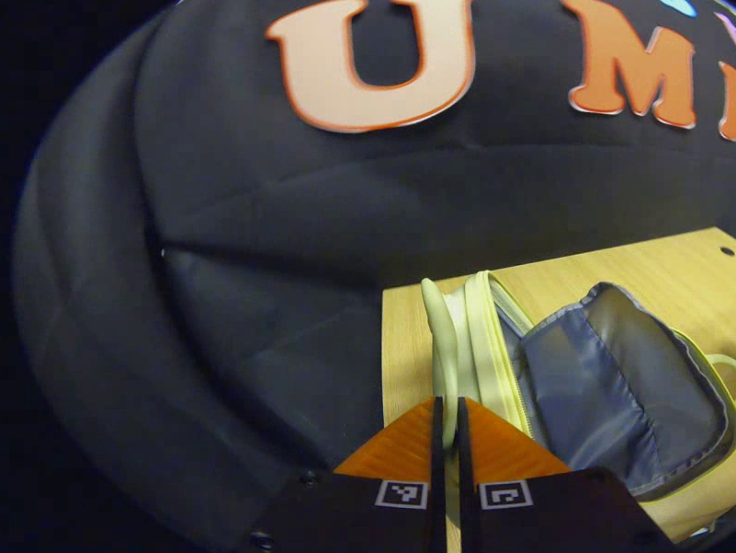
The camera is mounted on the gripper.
Q: For this image, determine the depth of the light wood-grain tabletop @ 689,270. Round it.
A: The depth is 37 cm.
Q: For this image, determine the depth of the spot at pixel 243,159. Round it.
A: The depth is 46 cm.
Q: For this image, determine the depth of the spot at pixel 524,162. Round it.
A: The depth is 44 cm.
Q: For this image, determine the depth of the spot at pixel 217,200. Round it.
A: The depth is 50 cm.
Q: For this image, determine the depth of the spot at pixel 424,250. Round it.
A: The depth is 60 cm.
Q: For this image, determine the depth of the spot at pixel 636,249. Round it.
A: The depth is 50 cm.
Q: How far back from the lens is the spot at pixel 600,120? Round it.
A: Looks like 34 cm.
